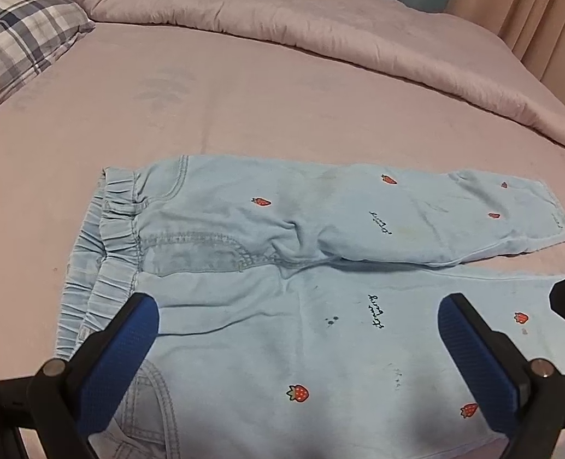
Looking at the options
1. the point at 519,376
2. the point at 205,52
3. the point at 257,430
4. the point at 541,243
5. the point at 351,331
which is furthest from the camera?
the point at 205,52

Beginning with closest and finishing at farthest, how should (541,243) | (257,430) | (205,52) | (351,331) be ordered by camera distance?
1. (257,430)
2. (351,331)
3. (541,243)
4. (205,52)

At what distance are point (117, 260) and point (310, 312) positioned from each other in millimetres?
154

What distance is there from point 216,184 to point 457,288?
25.8cm

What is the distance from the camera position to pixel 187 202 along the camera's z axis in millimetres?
281

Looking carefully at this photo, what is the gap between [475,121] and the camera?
60.6cm

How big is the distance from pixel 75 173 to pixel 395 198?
1.123 feet

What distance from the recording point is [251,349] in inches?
8.98

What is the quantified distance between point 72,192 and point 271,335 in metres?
0.232

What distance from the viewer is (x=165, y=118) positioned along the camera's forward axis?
0.391 meters

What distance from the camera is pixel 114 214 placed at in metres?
0.252

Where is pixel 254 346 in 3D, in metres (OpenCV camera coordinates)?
(-0.020, 0.084, 0.231)

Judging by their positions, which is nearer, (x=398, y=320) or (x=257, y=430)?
(x=257, y=430)

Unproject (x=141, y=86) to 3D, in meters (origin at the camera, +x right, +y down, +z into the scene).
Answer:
(-0.211, -0.205, 0.431)

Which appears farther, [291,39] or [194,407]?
[291,39]

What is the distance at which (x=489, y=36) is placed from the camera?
1.031 m

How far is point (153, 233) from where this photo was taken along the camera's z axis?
246mm

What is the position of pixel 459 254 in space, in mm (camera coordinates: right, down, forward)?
(179, 28, 307)

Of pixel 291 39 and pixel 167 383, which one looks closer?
pixel 167 383

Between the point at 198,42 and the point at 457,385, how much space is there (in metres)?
0.677

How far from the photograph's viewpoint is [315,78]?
552 mm

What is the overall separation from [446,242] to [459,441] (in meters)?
0.194

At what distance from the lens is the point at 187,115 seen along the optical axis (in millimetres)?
403
